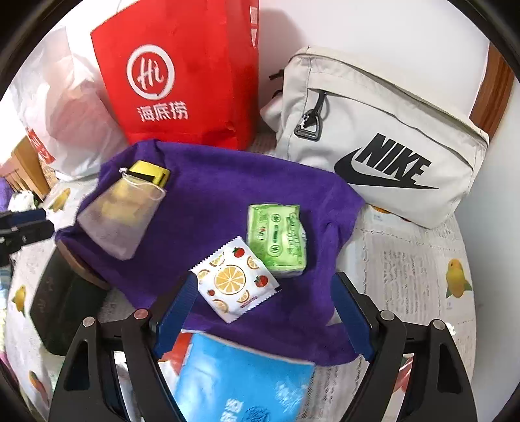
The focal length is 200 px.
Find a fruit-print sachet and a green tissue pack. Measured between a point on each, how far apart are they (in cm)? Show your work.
Fruit-print sachet: pixel (234, 279), depth ≈ 17.1 cm
Green tissue pack: pixel (276, 237), depth ≈ 19.1 cm
Gap across the image ≈ 5.3 cm
Depth gap = 19.1 - 17.1 = 2.0 cm
Total distance = √(gap across the image² + depth gap²) = √(5.3² + 2.0²) = 5.7 cm
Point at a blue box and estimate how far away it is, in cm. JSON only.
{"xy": [240, 383], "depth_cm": 9.6}
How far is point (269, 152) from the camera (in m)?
0.310
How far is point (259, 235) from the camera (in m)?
0.192
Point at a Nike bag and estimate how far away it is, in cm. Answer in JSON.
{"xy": [380, 143], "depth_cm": 18.5}
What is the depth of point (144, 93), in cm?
20.1
